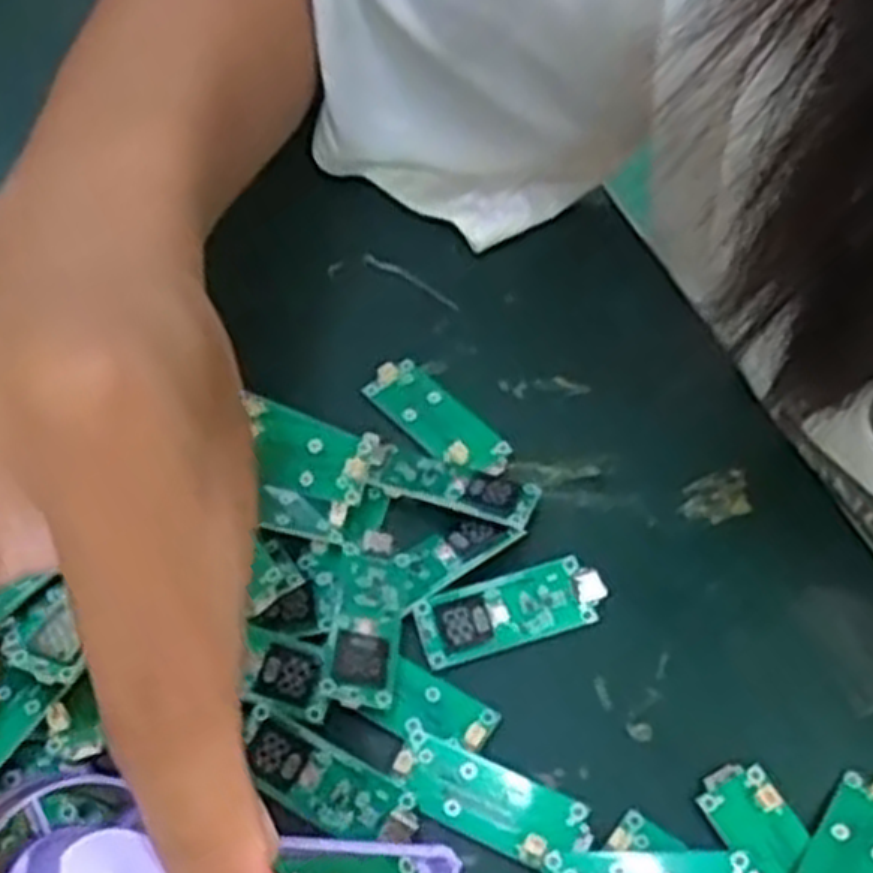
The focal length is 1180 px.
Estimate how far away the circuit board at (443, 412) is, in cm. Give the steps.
Edges: (378, 366), (502, 473)
Physical size ≈ 5.0 cm
Size in the image = sqrt((502 - 378)^2 + (473 - 366)^2) = 164 px
Depth = focal length * physical size / size in the image = 1180 * 5.0 / 164 = 36.0 cm
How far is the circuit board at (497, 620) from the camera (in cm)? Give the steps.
Edges: (418, 639), (603, 583)
Physical size ≈ 5.3 cm
Size in the image = sqrt((603 - 418)^2 + (639 - 583)^2) = 193 px
Depth = focal length * physical size / size in the image = 1180 * 5.3 / 193 = 32.4 cm
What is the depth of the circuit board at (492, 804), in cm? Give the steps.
Edges: (396, 757), (587, 849)
Physical size ≈ 5.3 cm
Size in the image = sqrt((587 - 396)^2 + (849 - 757)^2) = 212 px
Depth = focal length * physical size / size in the image = 1180 * 5.3 / 212 = 29.5 cm
